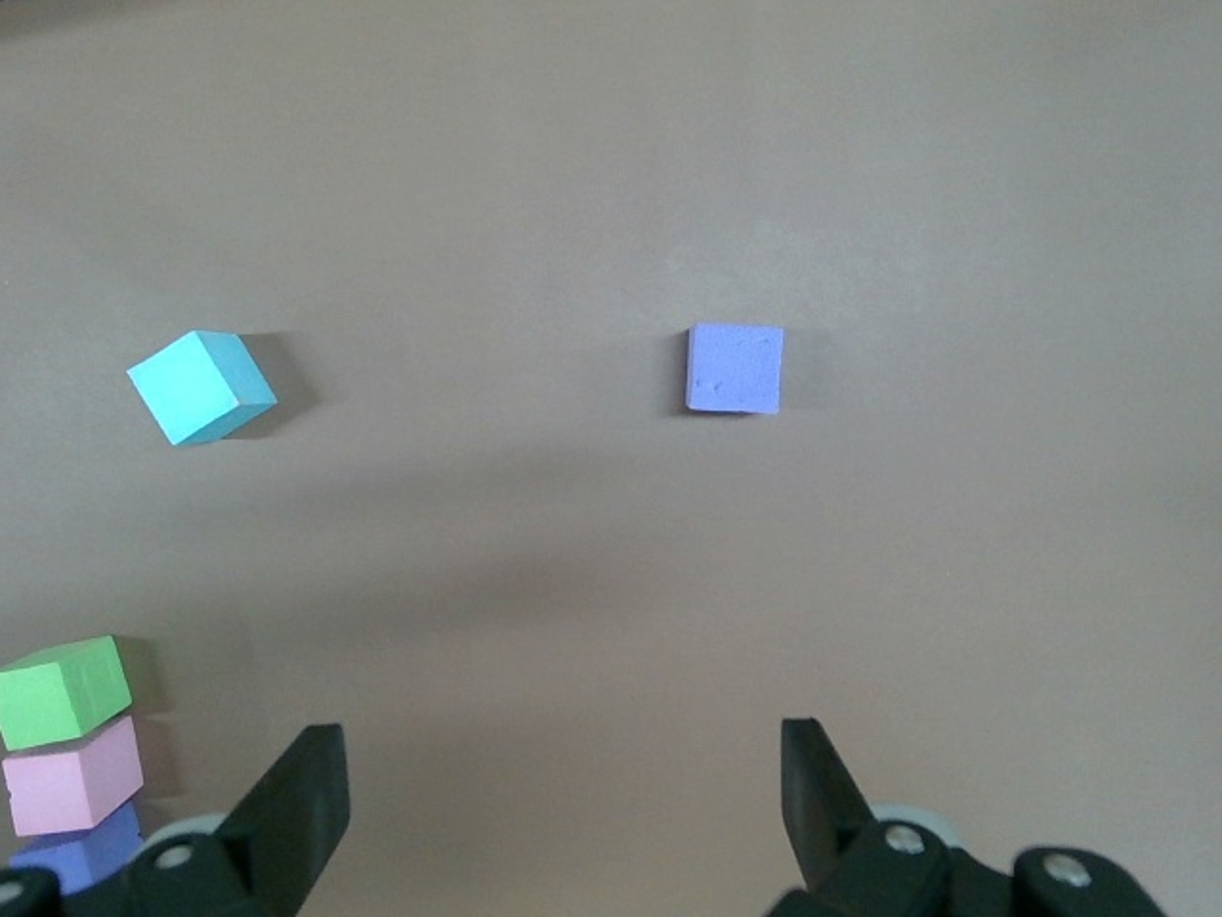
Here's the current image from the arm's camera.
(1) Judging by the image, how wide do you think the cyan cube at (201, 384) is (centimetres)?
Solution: Roughly 8.4 centimetres.
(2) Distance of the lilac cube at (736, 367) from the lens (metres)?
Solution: Roughly 0.509 metres.
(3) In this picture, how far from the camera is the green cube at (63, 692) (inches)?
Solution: Roughly 21.2 inches.
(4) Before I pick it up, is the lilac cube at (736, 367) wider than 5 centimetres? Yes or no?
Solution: Yes.
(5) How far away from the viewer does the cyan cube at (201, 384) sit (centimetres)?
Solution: Roughly 51.8 centimetres.
